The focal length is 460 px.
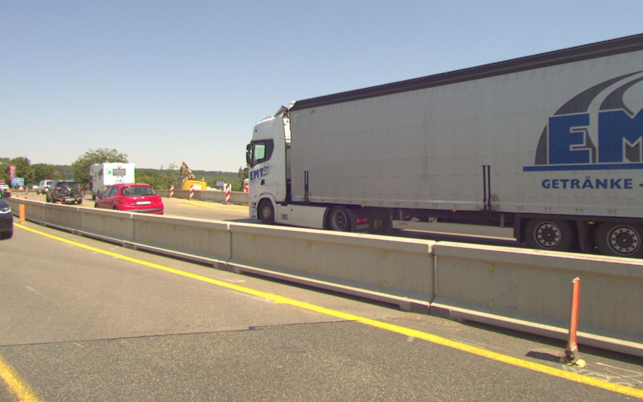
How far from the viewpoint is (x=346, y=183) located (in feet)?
42.1

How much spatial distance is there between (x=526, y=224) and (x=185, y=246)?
6874 millimetres

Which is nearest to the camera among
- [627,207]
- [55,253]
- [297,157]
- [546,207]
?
[627,207]

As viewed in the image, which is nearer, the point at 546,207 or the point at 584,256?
the point at 584,256

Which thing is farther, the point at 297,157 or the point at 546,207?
the point at 297,157

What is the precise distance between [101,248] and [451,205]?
850 cm

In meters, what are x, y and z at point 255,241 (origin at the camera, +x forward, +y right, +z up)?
(7.42, -1.04, -0.62)

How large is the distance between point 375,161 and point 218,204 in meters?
22.6

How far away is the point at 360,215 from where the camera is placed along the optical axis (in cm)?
1254

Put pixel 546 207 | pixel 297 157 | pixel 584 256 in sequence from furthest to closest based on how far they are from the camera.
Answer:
1. pixel 297 157
2. pixel 546 207
3. pixel 584 256

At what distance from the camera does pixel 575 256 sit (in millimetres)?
4137

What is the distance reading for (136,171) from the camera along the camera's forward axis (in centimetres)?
3667

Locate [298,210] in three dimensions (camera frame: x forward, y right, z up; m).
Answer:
(14.86, -0.71, -0.27)

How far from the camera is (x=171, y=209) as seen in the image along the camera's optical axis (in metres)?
17.3

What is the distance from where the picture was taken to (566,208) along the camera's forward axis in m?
8.61

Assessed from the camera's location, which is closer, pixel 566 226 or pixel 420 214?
pixel 566 226

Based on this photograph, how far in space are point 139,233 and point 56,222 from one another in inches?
268

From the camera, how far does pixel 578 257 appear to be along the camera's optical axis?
13.5ft

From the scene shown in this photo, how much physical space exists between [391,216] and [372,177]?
122cm

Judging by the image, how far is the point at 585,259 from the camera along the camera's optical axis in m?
3.97

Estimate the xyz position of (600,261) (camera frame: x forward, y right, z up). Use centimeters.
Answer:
(388, 236, -49)

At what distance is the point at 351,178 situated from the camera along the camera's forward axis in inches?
499

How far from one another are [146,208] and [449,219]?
11.1 m
